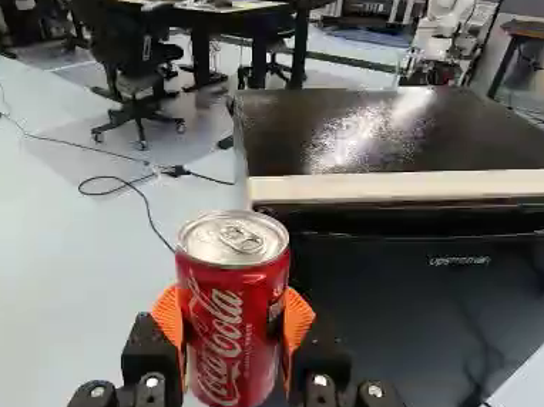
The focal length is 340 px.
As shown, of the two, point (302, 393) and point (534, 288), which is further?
point (534, 288)

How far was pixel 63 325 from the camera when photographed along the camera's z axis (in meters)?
1.070

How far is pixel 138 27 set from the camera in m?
1.863

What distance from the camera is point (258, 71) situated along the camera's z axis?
2306 millimetres

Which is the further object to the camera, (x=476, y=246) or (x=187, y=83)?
(x=187, y=83)

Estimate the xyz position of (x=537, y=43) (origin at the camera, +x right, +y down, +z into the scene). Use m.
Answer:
(2.100, -1.258, 3.082)

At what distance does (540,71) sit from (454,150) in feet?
11.119

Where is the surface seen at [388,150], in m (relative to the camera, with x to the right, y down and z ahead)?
(0.158, -0.071, 0.504)

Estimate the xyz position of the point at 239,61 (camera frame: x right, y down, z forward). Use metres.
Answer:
(-0.390, -1.641, 4.201)

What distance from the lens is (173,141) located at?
7.802 feet

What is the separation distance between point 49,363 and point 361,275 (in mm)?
1053

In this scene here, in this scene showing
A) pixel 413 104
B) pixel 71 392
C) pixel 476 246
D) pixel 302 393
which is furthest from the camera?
pixel 71 392

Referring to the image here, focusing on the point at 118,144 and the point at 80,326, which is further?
the point at 118,144

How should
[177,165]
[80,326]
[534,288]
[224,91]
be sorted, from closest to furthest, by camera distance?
[534,288] < [80,326] < [177,165] < [224,91]

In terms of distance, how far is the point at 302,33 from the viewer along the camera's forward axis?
8.698 feet

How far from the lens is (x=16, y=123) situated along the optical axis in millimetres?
2478

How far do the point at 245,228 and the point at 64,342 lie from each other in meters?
1.164

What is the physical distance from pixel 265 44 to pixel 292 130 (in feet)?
6.097

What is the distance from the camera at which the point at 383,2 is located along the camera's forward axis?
5.292 meters

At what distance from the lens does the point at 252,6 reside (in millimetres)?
1865

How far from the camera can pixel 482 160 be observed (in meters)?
0.484

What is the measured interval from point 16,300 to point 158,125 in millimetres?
1740

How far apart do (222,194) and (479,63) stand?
2.769 m
